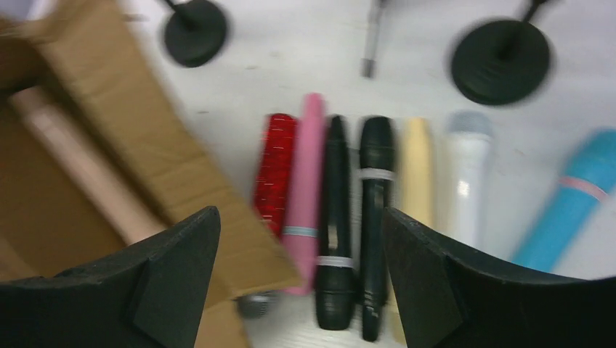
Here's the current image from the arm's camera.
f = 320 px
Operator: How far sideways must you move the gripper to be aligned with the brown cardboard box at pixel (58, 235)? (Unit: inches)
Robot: left by 9.1
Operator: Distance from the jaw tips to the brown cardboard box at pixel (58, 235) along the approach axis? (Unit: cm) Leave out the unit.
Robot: 6.4
